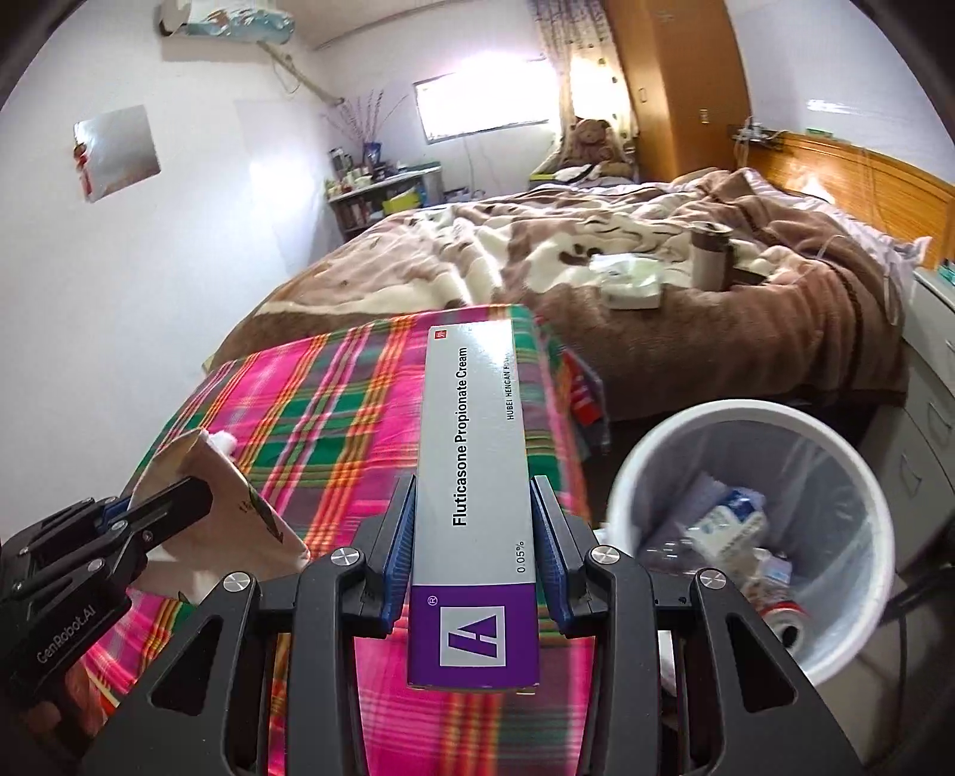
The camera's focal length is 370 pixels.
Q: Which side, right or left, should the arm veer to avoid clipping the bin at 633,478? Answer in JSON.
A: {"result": "left"}
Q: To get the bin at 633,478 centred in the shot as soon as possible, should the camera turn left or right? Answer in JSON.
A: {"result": "right"}
